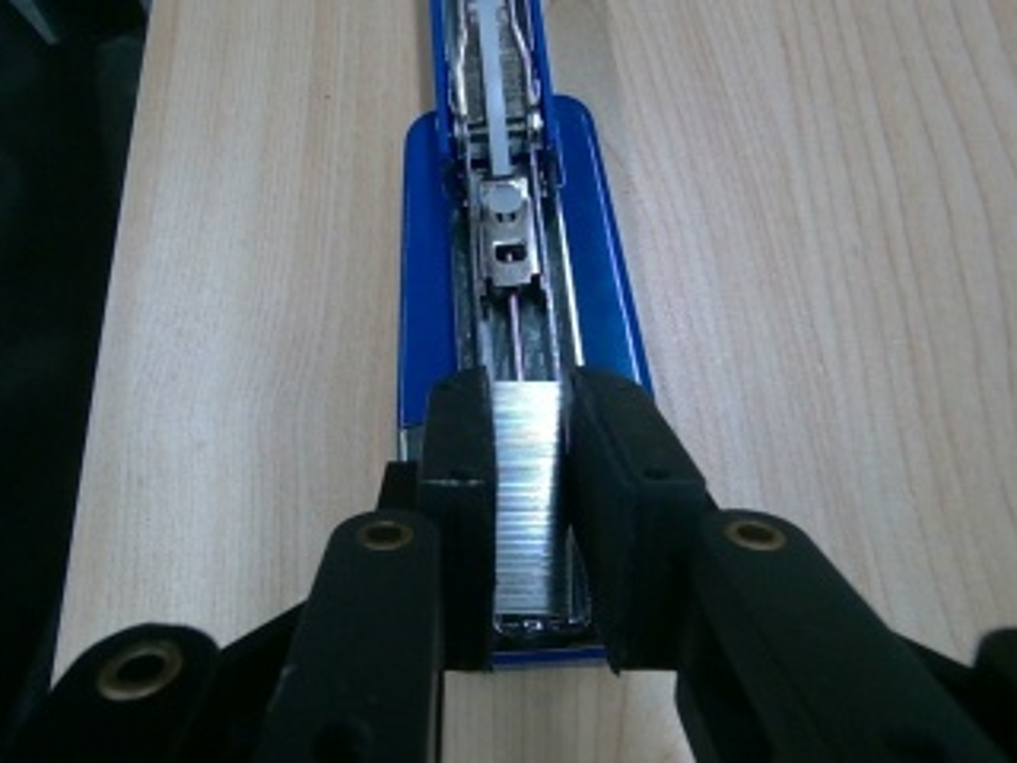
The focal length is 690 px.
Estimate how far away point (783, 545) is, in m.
0.07
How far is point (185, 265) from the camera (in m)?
0.18
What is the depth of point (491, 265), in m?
0.14
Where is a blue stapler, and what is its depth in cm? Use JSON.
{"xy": [516, 297], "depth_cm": 13.9}
